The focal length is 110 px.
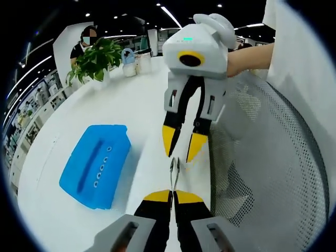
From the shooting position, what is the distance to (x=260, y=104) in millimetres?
163

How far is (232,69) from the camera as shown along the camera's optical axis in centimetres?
13.6

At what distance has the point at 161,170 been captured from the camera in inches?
7.69

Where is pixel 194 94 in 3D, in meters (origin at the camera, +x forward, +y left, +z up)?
(0.382, -0.076, 0.149)

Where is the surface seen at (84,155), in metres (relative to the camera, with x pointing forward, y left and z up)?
(0.191, 0.206, -0.045)

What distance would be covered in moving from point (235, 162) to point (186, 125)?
146 millimetres

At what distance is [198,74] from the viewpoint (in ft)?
0.413

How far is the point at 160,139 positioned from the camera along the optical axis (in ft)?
0.806

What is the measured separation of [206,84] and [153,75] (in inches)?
21.57

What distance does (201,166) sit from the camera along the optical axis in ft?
0.643

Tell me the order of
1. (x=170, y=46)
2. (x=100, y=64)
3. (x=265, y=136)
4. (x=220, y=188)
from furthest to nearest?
(x=100, y=64) > (x=220, y=188) > (x=265, y=136) > (x=170, y=46)

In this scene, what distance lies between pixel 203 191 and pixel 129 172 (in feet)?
0.458

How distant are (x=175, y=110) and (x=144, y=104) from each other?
0.760ft

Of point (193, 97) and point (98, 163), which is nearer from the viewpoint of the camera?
point (98, 163)

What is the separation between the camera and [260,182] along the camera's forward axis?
5.61 inches

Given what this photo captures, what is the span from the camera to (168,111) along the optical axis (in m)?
0.158

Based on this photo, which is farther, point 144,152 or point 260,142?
point 144,152

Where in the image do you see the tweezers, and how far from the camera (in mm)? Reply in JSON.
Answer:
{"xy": [171, 181], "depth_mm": 180}
